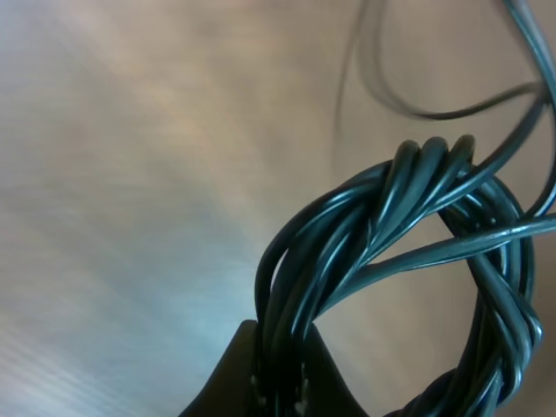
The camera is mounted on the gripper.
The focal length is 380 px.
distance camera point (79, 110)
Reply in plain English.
I'd say 18.2 cm.
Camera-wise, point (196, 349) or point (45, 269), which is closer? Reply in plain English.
Point (45, 269), it seems.
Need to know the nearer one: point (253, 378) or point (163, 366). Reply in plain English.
Should be point (253, 378).
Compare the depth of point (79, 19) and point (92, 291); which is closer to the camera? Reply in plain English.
Point (79, 19), I think.
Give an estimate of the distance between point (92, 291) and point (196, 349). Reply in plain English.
Approximately 8.3 cm.
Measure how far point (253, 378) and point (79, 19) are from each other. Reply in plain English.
Somewhere around 17.9 cm.
